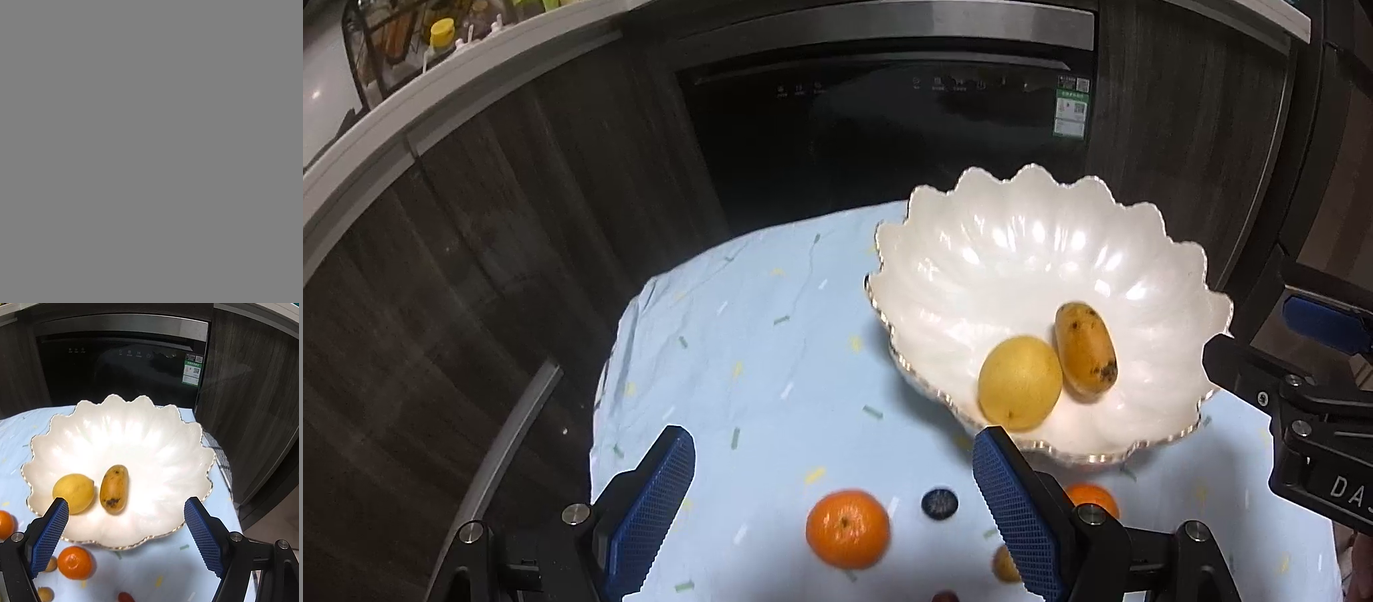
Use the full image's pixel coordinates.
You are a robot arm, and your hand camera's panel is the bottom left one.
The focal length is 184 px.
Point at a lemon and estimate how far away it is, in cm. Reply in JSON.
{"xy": [74, 493], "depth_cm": 22.2}
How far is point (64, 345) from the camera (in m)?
0.514
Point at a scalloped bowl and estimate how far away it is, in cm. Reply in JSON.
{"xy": [153, 435], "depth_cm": 33.9}
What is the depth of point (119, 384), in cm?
54.1
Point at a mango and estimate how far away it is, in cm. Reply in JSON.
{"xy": [114, 489], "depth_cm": 22.8}
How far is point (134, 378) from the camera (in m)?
0.502
